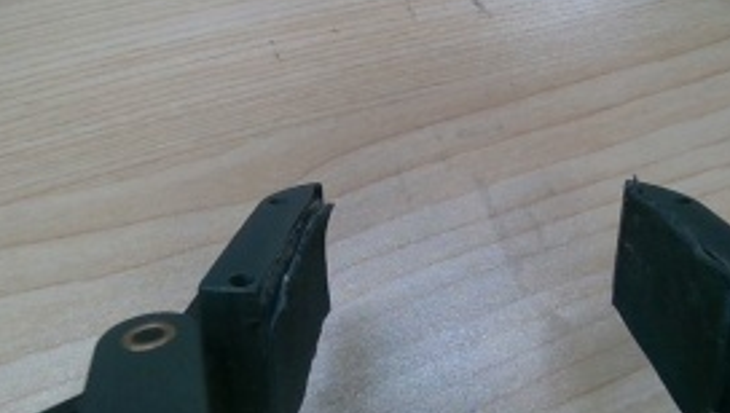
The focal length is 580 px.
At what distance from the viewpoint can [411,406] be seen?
0.12 metres

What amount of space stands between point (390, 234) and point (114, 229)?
0.07 metres

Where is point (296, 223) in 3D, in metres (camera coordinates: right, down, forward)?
(-0.010, 0.003, 0.087)

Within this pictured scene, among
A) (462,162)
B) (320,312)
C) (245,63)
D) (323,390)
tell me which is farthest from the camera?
(245,63)

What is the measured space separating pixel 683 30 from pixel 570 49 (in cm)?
3.6

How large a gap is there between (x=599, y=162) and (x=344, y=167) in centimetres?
6.6

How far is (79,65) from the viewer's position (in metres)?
0.18

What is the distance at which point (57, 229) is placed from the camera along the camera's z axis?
15.1 cm

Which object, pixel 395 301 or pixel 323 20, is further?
pixel 323 20

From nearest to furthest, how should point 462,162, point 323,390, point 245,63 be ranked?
point 323,390, point 462,162, point 245,63

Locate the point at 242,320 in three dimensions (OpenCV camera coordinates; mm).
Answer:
(-14, 14, 71)

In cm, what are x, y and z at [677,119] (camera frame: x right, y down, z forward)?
(8.5, -2.4, 15.1)

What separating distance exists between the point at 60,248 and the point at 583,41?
0.496 feet

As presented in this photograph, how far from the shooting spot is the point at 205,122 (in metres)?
0.16

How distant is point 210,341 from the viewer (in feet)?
0.24

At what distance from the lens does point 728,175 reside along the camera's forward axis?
0.14 metres

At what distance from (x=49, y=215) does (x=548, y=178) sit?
127 mm

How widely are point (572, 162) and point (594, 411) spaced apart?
6.2cm

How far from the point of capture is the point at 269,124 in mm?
160

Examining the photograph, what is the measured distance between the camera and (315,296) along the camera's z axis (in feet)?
0.30

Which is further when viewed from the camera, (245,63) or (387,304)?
(245,63)

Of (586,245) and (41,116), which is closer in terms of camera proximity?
(586,245)

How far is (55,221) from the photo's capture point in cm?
15.2
